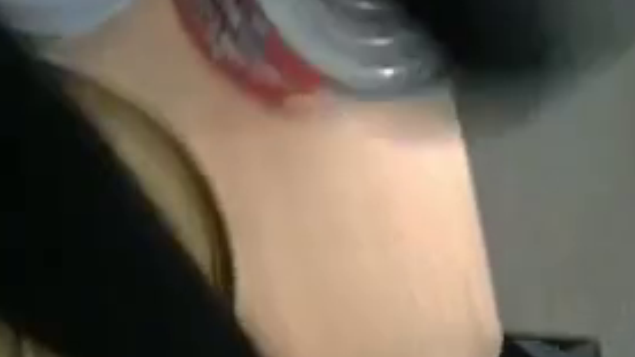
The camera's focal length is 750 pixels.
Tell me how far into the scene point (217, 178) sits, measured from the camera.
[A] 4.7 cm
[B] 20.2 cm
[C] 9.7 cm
B
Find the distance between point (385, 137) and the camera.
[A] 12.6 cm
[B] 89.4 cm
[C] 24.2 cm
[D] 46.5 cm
C
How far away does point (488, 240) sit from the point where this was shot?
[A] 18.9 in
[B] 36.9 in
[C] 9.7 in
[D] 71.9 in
D
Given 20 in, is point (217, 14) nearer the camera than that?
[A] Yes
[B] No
A
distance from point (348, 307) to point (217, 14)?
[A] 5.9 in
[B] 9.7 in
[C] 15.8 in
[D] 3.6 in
D
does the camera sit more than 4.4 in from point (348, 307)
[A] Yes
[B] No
A
